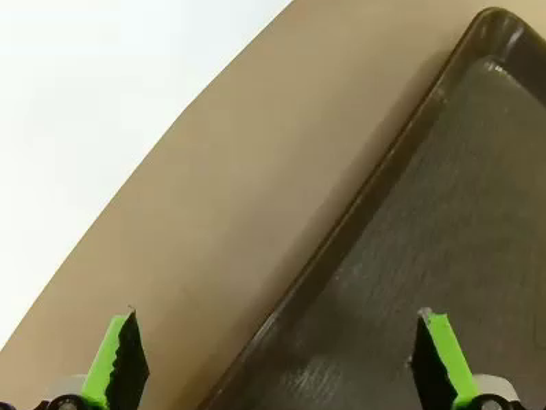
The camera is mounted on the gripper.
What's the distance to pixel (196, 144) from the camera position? Close to 25.6cm.
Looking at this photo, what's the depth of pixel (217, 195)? The depth is 25.4cm.
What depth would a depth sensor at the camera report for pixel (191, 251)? Looks like 24.9cm.
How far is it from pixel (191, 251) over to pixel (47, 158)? Around 9.2cm.
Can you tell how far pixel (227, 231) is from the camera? The depth is 25.3cm.
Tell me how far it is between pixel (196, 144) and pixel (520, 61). Roughly 20.7cm in a straight line.
